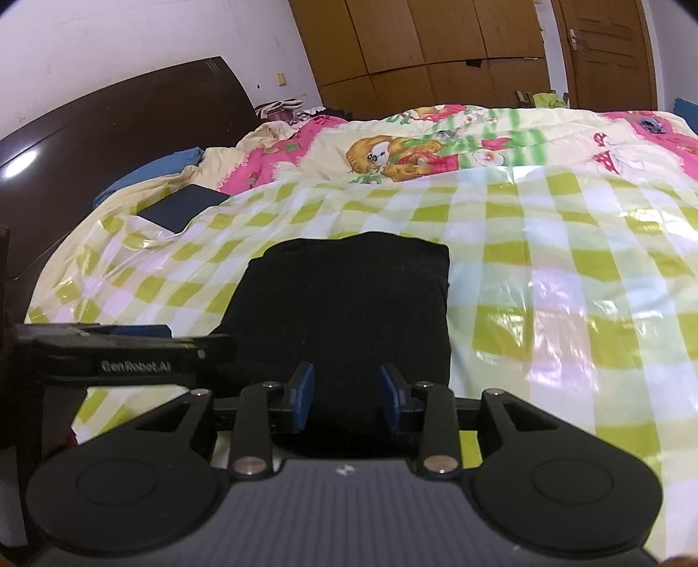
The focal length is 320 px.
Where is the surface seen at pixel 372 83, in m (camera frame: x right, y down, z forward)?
(0.190, -1.460, 1.905)

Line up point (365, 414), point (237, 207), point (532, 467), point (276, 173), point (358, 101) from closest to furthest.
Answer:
1. point (532, 467)
2. point (365, 414)
3. point (237, 207)
4. point (276, 173)
5. point (358, 101)

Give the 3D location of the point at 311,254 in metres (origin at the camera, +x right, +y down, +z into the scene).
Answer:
(-0.034, -0.040, 0.327)

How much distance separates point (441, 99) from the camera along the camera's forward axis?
181.4cm

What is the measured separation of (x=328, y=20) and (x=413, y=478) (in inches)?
99.15

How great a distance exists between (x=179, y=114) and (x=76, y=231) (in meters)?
0.70

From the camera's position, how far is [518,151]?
527mm

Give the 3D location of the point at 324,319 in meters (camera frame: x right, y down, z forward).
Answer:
(-0.016, 0.020, 0.253)

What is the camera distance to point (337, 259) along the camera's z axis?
0.31 m

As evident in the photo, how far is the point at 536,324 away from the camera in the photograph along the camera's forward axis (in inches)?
9.77

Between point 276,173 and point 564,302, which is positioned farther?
point 276,173

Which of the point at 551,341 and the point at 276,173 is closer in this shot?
the point at 551,341

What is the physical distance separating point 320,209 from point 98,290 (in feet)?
1.55

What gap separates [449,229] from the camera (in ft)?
1.32

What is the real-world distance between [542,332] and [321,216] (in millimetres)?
372

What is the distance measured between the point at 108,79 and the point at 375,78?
1.70 m

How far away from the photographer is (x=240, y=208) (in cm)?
68.5

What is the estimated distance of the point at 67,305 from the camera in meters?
0.53

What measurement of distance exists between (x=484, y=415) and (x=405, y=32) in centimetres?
230.7

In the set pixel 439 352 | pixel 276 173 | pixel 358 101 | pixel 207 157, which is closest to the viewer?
pixel 439 352

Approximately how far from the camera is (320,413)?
0.597 ft

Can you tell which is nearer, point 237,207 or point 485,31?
point 237,207

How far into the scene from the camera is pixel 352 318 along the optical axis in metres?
0.25
